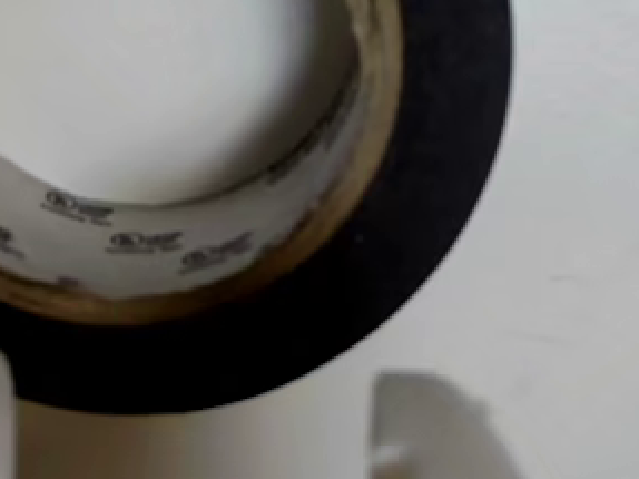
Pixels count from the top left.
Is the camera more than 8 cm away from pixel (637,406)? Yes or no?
Yes

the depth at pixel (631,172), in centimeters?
13.3 cm

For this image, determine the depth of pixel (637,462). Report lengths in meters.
0.153 m

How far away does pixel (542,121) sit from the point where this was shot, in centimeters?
12.7 cm

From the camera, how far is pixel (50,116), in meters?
0.119 m

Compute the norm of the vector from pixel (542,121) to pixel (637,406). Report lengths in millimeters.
81 mm

